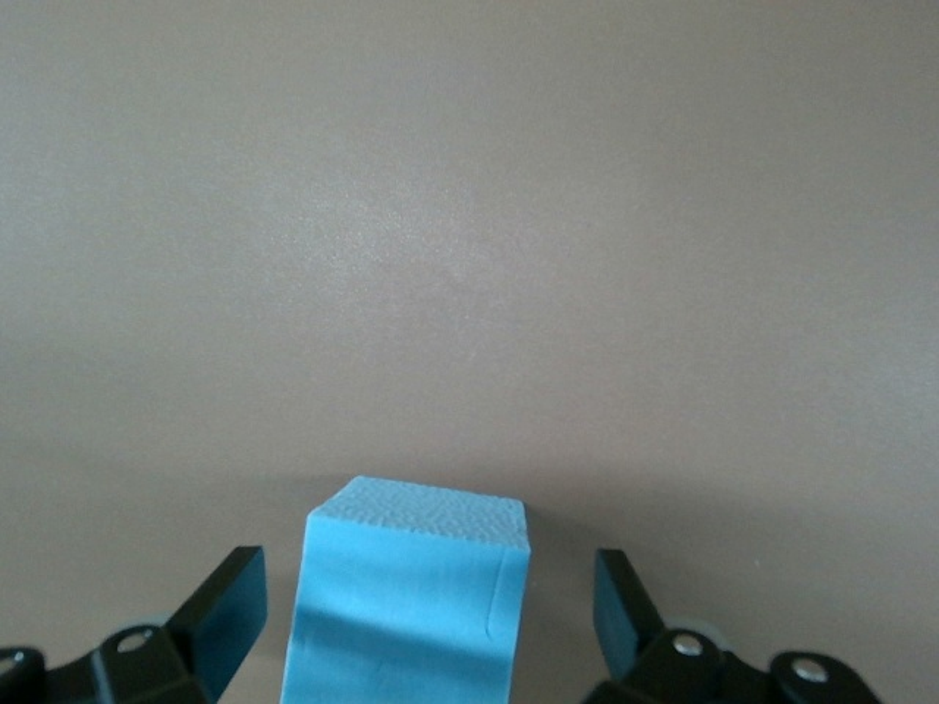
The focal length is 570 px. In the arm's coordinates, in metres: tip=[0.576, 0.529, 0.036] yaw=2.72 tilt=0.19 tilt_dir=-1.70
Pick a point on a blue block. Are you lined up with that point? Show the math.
Blue block: at (413, 594)
Spot straight below the gripper: (435, 560)
Gap right in the picture ≈ -0.003 m
Gap up in the picture ≈ -0.003 m
Picture right, in the arm's axes = (cos(yaw), sin(yaw)) = (cos(2.72), sin(2.72)) = (-0.912, 0.409)
Picture up, in the arm's axes = (-sin(yaw), cos(yaw)) = (-0.409, -0.912)
Move = gap right · picture right + gap up · picture up = -0.003 · (-0.912, 0.409) + (-0.003) · (-0.409, -0.912) = (0.004, 0.002) m
Goal = tip + move = (0.576, 0.529) + (0.004, 0.002) = (0.580, 0.531) m
Distance to move = √(0.004² + 0.002²) = 0.004 m
Lined up (within 0.02 m)? 0.004 < 0.02, so yes
